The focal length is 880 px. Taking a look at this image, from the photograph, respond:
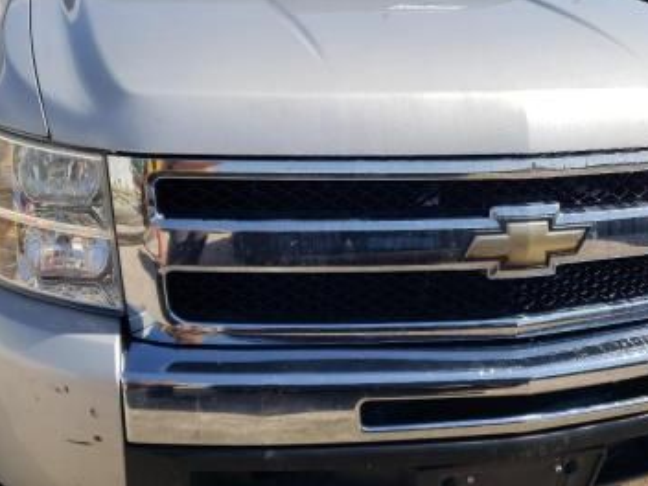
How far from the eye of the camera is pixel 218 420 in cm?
162

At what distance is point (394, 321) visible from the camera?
1728 millimetres

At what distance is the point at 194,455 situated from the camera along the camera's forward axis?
5.42 ft

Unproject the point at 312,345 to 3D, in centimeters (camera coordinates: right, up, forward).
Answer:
(-2, -19, 169)

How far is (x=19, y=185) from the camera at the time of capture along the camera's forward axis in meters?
1.68

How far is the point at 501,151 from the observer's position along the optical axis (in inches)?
63.9

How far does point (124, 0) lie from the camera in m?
2.09

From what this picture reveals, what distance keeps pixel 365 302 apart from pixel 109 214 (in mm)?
506

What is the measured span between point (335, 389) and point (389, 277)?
0.24 meters

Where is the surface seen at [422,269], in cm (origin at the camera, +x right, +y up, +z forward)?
(19, -5, 166)

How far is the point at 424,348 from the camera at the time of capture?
1716 mm

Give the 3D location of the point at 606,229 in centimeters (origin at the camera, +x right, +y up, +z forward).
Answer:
(57, 3, 174)

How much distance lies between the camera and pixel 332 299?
171cm

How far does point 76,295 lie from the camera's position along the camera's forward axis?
169cm

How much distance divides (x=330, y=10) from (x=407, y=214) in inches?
26.7

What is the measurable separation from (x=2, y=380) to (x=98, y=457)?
0.75 ft

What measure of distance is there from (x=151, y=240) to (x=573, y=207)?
814 millimetres

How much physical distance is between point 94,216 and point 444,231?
64 centimetres
